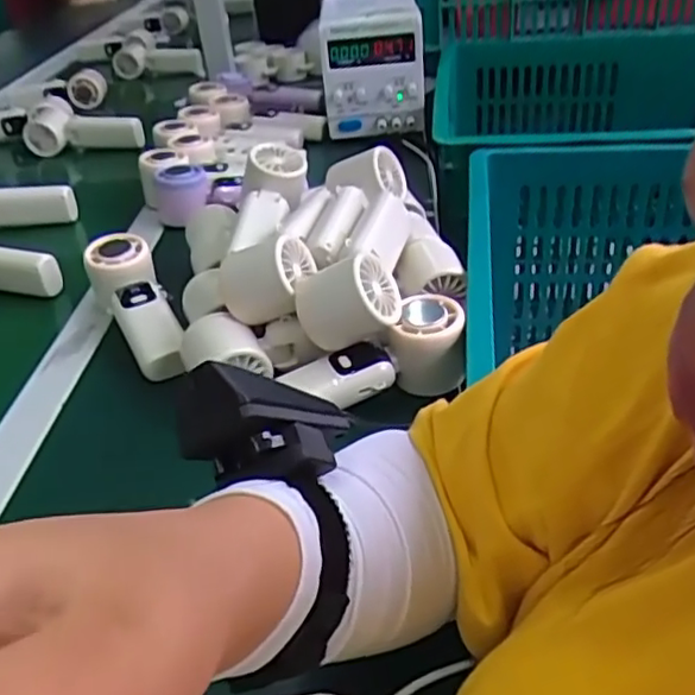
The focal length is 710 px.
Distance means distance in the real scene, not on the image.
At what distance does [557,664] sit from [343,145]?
0.773m

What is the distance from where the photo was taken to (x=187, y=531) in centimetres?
17.9

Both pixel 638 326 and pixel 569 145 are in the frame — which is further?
pixel 569 145

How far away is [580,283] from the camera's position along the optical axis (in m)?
0.809

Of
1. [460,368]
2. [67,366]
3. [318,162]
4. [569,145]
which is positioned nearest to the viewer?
[460,368]

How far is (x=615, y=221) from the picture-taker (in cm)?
75.9

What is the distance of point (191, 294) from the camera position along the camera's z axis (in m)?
0.564

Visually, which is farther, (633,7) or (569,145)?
(633,7)

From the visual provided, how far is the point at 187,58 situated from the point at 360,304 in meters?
1.025

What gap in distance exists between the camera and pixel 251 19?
5.391 ft

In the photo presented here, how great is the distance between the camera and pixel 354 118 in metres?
0.888

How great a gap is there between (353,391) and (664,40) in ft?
2.878

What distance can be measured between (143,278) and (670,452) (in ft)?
1.567

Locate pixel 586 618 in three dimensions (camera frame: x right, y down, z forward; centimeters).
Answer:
(7.6, 8.7, 23.0)

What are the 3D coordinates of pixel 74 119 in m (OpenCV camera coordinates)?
(-0.379, -0.316, 0.973)

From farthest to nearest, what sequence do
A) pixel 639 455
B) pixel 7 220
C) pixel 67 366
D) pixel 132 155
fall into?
pixel 132 155 → pixel 7 220 → pixel 67 366 → pixel 639 455

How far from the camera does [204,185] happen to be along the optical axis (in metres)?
0.759

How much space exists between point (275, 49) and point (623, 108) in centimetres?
56.1

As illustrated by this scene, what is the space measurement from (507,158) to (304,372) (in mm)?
369

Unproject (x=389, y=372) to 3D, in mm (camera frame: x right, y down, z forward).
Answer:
(28, 17, 484)

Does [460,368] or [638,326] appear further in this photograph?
[460,368]

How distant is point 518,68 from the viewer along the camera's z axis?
1063 millimetres

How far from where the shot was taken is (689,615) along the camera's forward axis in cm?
19.8
